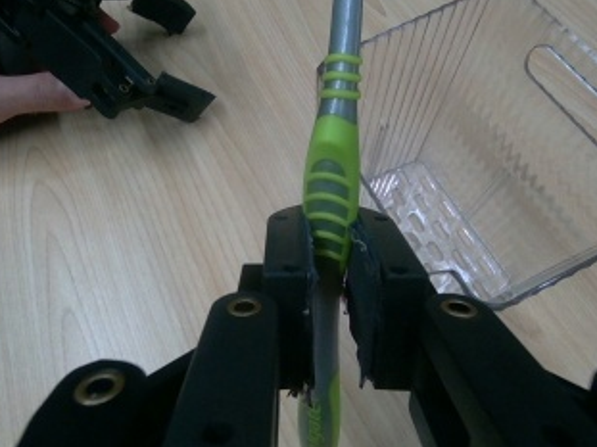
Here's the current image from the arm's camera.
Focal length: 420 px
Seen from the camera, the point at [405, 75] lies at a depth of 192 mm.
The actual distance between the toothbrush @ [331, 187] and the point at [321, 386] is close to 48 mm.
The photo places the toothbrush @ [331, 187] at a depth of 94 mm.
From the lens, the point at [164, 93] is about 244 mm away.
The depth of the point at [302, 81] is 302 mm.
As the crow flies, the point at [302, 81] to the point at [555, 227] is 189 mm.
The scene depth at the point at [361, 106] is 195 mm.
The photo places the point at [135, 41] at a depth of 315 mm.
